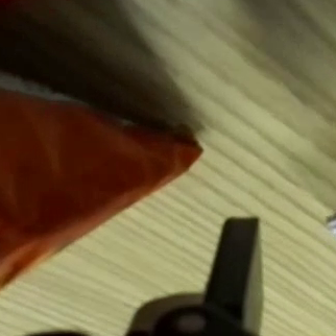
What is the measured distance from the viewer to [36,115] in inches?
5.53

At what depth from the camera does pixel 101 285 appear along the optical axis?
234 millimetres

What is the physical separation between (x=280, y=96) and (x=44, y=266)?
0.297 feet

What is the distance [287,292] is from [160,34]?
10.8 cm

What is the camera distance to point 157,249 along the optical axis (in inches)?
8.64

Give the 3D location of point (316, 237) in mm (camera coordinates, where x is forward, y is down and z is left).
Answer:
(215, 20, -42)

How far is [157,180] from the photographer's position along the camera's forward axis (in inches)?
6.66

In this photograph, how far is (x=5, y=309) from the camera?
0.244 m

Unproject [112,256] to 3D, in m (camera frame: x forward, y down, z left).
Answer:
(0.222, 0.025, 0.015)

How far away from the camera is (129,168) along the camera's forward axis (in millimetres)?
161

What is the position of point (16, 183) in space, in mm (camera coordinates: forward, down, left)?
(134, 2, 24)

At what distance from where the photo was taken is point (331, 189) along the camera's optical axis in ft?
0.650

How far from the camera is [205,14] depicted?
0.514ft

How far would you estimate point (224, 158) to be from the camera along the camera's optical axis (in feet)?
0.623
